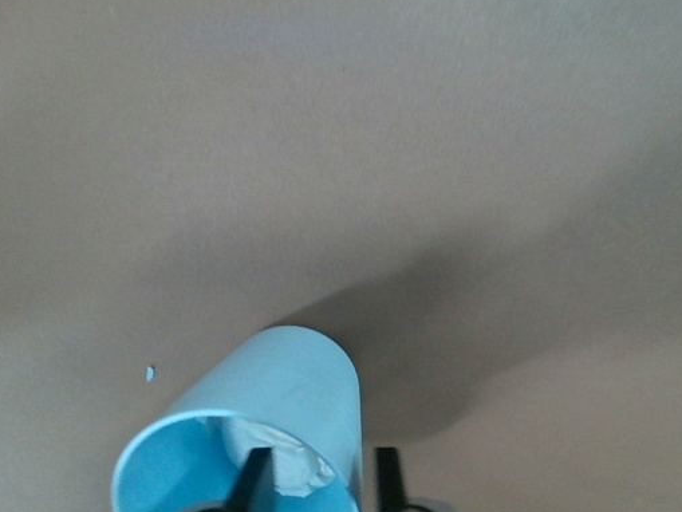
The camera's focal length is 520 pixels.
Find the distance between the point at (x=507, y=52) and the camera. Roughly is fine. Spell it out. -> Eighteen centimetres.
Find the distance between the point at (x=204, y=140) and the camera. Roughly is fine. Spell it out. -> Twenty centimetres.
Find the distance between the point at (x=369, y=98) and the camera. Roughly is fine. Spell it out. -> Nineteen centimetres.
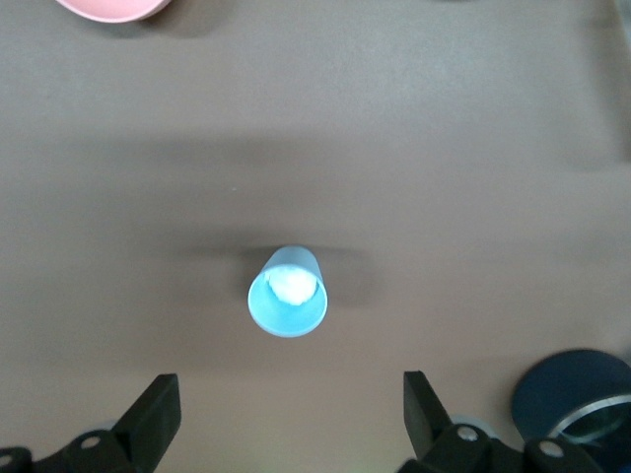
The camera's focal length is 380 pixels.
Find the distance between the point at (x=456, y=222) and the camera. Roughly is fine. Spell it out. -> Forty-two centimetres.
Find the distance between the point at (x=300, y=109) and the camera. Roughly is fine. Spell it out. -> Thirty-nine centimetres.
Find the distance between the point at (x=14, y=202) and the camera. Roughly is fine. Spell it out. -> Forty-three centimetres.
